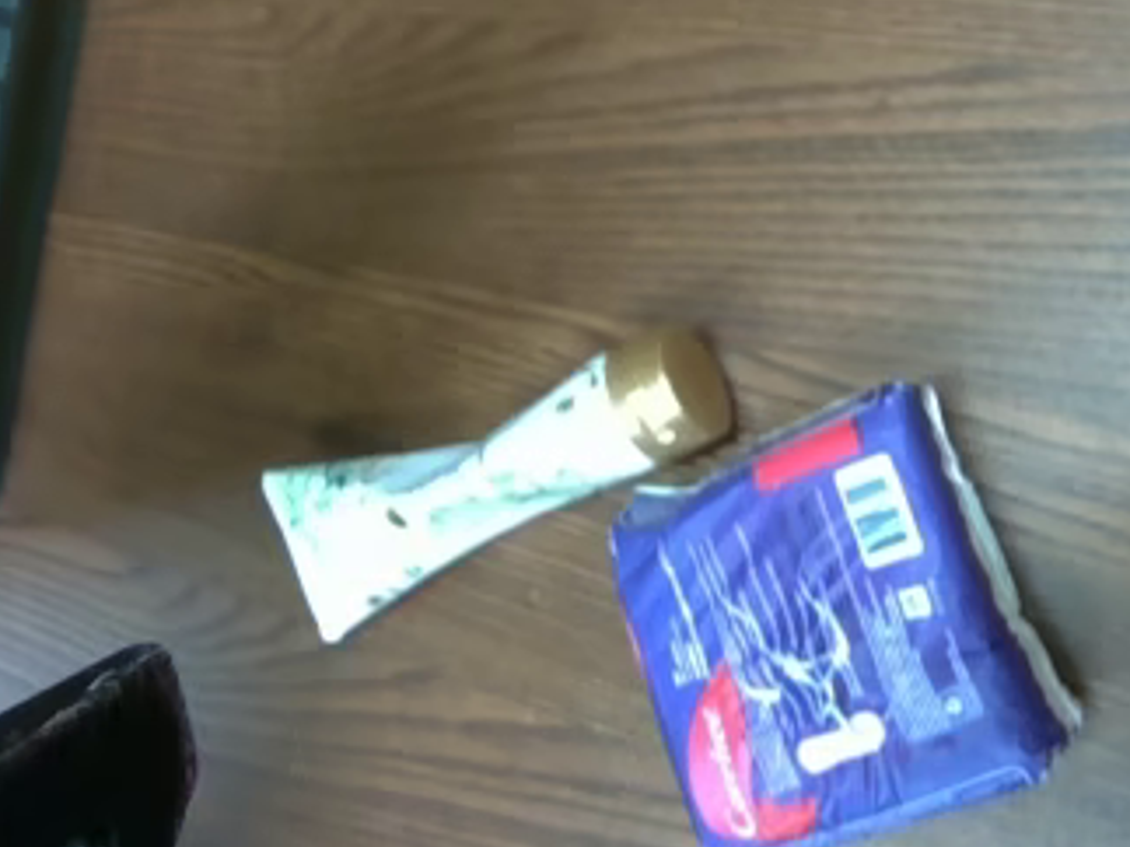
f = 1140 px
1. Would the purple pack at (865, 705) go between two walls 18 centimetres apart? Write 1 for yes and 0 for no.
1
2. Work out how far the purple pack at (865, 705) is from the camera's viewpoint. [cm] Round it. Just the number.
35
